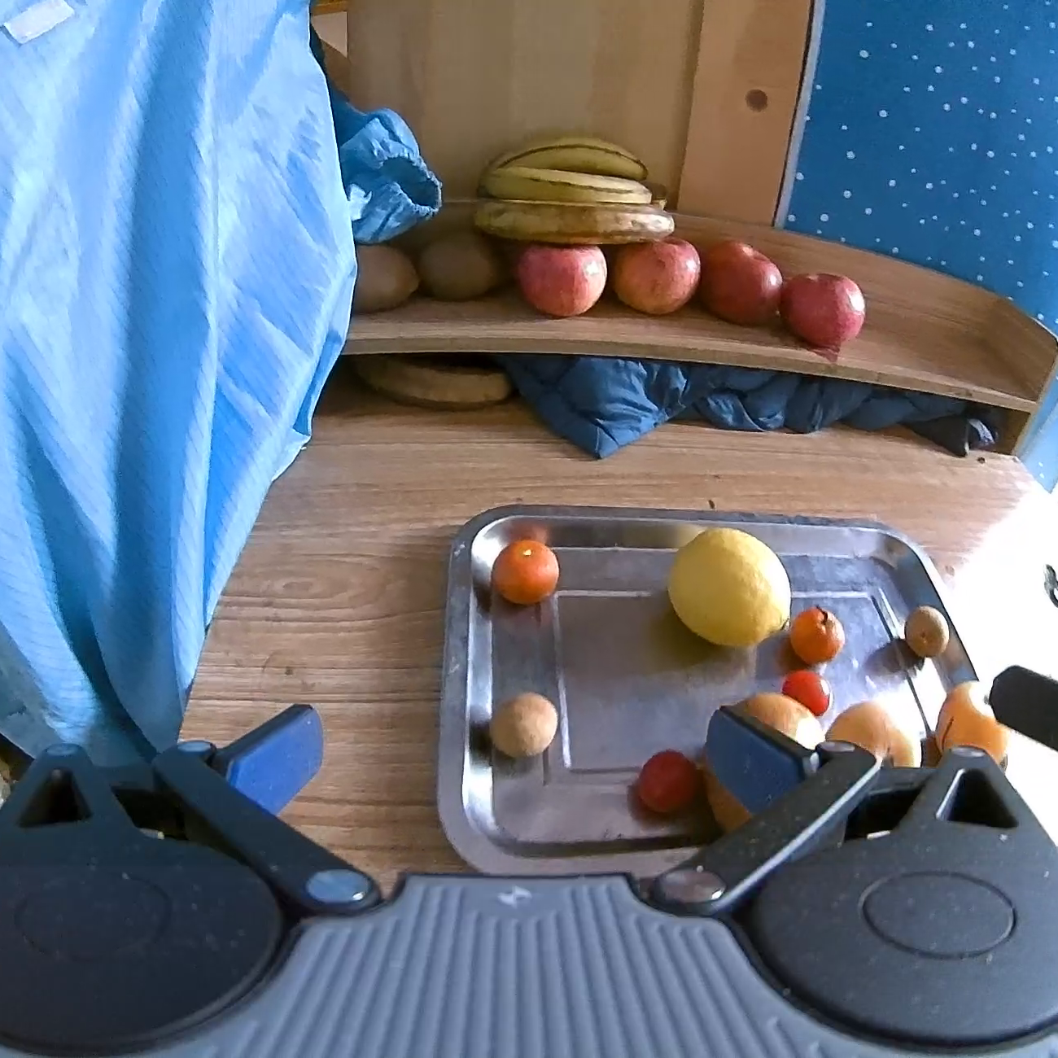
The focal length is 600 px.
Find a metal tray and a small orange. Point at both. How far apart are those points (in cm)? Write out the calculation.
Metal tray: pixel (633, 684), depth ~ 28.0 cm
Small orange: pixel (525, 570), depth ~ 29.6 cm
Difference across the image ~ 7.5 cm
Depth difference = 29.6 - 28.0 = 1.6 cm
Distance = sqrt(difference across the image**2 + depth difference**2) = sqrt(7.5**2 + 1.6**2) = 7.7 cm
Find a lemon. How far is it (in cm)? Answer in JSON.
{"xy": [728, 585], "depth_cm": 27.0}
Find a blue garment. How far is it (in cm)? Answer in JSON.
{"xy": [109, 262], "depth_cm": 19.6}
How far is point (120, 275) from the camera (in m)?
0.206
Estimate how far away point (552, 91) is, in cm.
35.2
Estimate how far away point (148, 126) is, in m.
0.175
